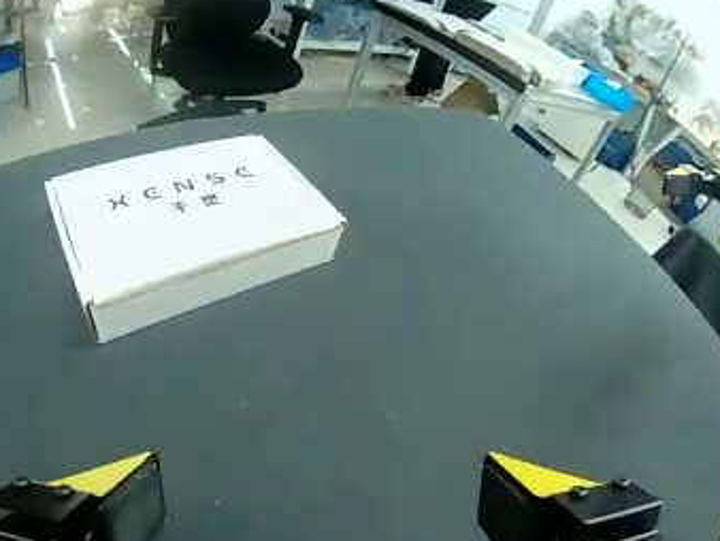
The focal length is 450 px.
What's the depth to the point at 11,271? Round it.
The depth is 27 centimeters.
Depth to the point at 486,179, please. Round it.
It's roughly 58 centimeters from the lens.
which one closer to camera, the point at 60,412 or the point at 182,158?
Looks like the point at 60,412.
